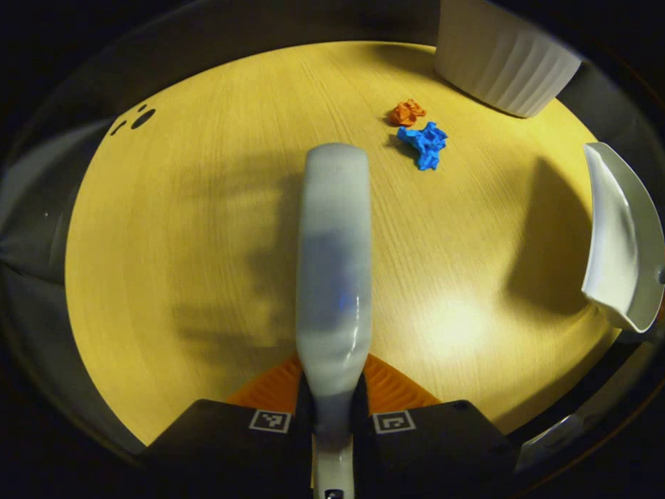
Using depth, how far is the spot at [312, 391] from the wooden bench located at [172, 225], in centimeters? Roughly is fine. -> About 17cm.
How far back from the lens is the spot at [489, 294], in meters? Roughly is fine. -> About 0.15m.
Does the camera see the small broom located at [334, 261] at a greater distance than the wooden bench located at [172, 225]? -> No.
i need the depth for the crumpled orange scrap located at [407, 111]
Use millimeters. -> About 163mm.
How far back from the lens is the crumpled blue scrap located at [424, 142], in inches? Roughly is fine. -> About 6in.
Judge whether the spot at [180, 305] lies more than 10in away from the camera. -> No.
